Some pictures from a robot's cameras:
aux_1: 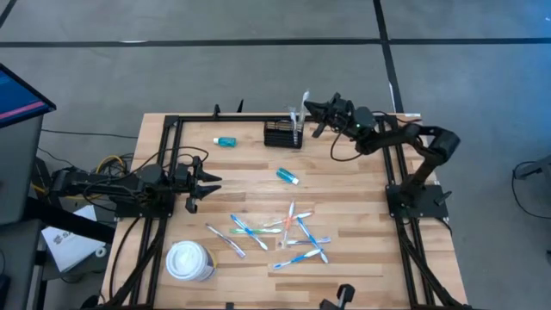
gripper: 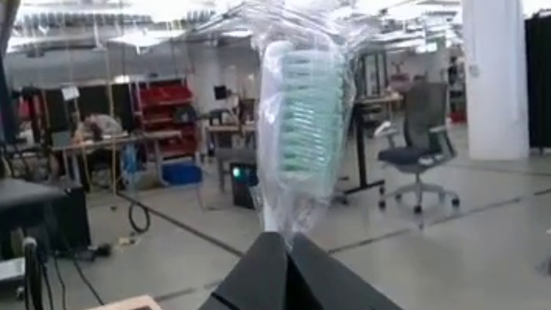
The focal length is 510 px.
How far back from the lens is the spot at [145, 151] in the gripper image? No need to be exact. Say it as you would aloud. Five hundred seventy-eight centimetres
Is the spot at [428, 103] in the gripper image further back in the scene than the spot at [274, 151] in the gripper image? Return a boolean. True
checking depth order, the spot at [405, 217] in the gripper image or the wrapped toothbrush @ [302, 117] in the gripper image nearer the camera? The wrapped toothbrush @ [302, 117] in the gripper image
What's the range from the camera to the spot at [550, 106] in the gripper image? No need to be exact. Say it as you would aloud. Five hundred sixty-two centimetres
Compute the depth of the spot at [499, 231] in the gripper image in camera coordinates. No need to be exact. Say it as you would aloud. Three hundred sixty-seven centimetres
